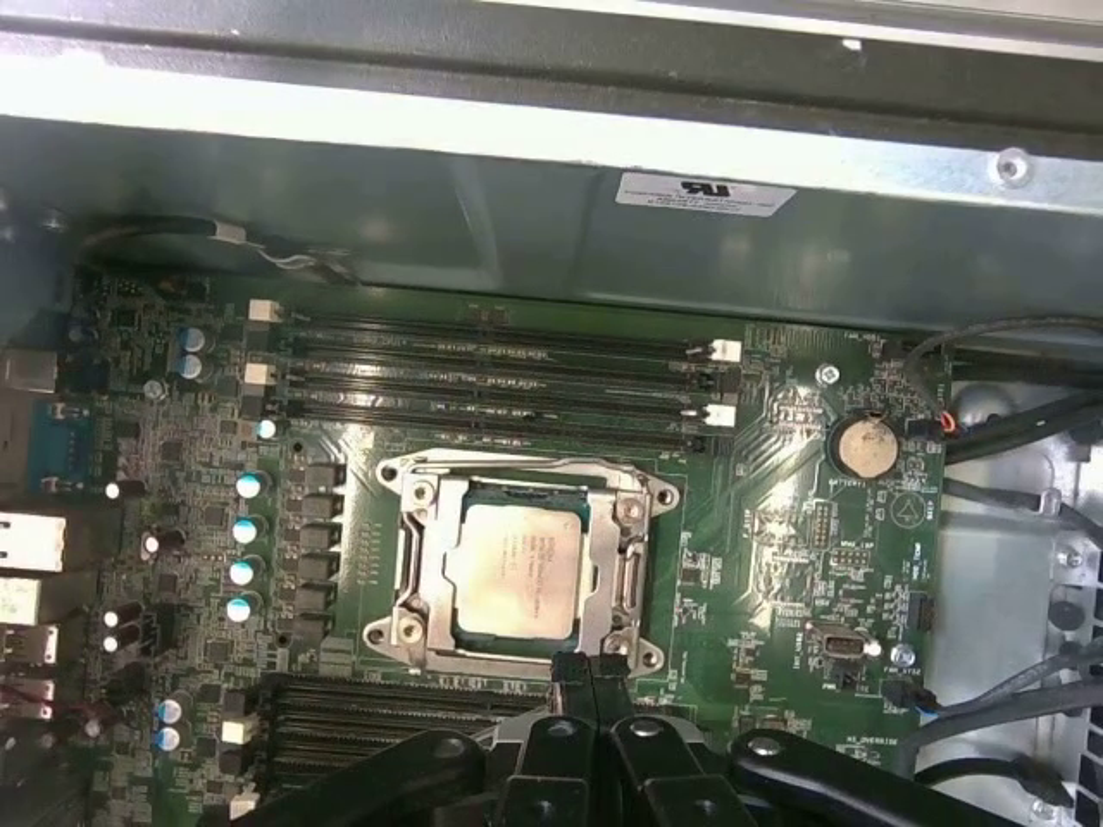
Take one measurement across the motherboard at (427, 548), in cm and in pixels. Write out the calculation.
Physical span ≈ 28.3 cm
Edge pixels: (112, 548), (934, 548)
Span in pixels = 934 − 112 = 822 px
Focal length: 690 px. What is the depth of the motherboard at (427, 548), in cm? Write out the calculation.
Distance = focal length × physical span ÷ span in pixels = 690 × 28.3 ÷ 822 = 23.8 cm
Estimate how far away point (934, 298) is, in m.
0.187
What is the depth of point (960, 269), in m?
0.159
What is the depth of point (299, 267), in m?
0.218
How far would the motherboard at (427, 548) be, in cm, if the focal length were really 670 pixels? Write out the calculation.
Distance = focal length × physical span ÷ span in pixels = 670 × 28.3 ÷ 822 = 23.1 cm
